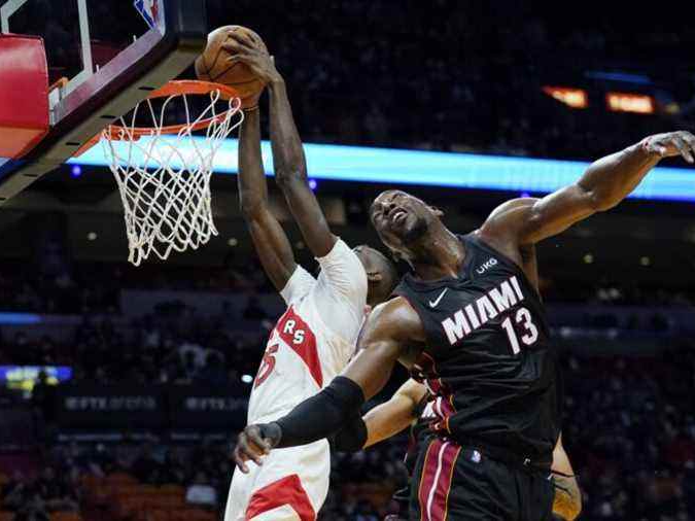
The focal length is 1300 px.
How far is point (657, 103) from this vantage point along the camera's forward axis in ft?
85.5

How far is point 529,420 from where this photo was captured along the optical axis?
4145 mm

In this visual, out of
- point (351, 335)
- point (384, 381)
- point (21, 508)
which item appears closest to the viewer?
point (384, 381)

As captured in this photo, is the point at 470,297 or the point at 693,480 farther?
the point at 693,480

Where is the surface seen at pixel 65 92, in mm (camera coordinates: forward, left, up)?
(4689, 1016, 607)

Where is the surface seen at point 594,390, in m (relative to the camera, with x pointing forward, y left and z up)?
(19.50, -3.71, -1.96)

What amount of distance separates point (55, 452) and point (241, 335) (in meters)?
5.05

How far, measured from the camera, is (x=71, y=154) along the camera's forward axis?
15.6 ft

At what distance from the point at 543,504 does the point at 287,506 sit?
2.98 feet

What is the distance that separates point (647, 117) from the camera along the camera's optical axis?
23.1m

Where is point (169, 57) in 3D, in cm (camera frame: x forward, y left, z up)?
(417, 57, 65)

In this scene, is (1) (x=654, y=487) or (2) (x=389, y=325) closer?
(2) (x=389, y=325)

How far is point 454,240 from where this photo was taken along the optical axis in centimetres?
437

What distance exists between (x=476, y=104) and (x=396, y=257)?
56.4 ft

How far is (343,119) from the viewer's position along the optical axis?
19.7 metres

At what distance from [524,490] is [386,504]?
10.9 meters

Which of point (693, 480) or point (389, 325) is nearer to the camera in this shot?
point (389, 325)

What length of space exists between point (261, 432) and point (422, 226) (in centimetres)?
107

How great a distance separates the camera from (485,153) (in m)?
20.3

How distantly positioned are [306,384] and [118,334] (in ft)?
41.8

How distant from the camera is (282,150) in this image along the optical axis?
4.99 meters

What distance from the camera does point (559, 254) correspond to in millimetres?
26572

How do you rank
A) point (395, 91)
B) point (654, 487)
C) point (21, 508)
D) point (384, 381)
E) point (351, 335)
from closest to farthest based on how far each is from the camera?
point (384, 381), point (351, 335), point (21, 508), point (654, 487), point (395, 91)
